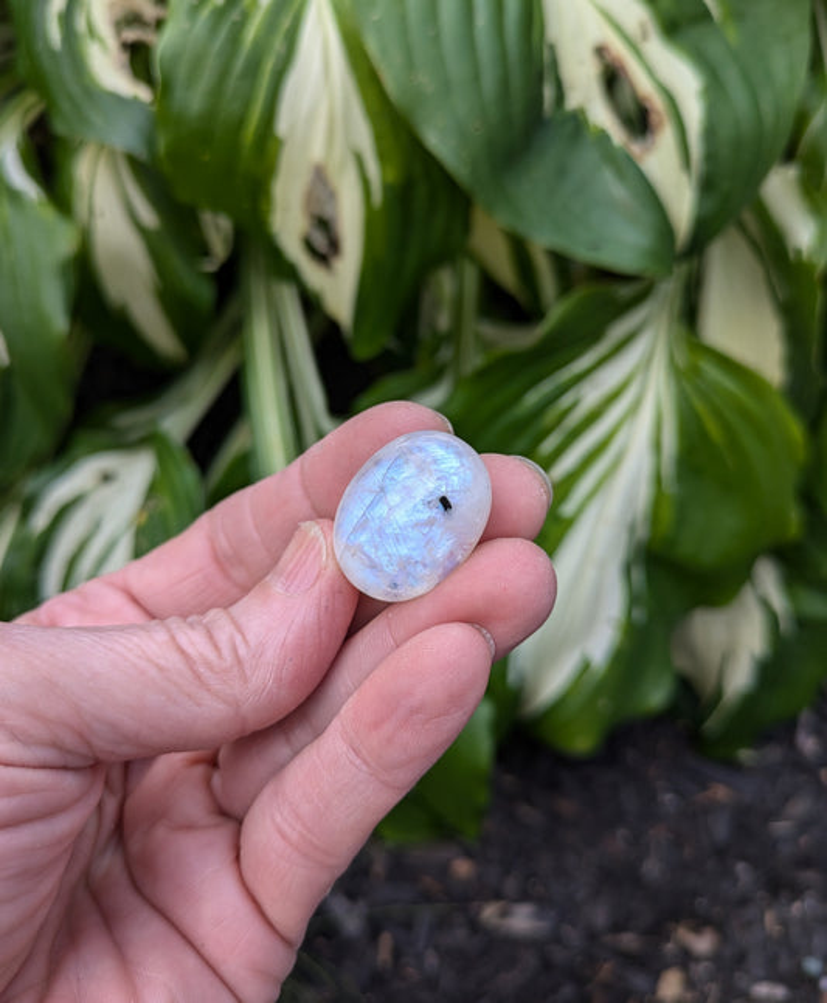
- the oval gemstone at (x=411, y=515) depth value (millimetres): 210
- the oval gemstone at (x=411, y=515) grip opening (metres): 0.018
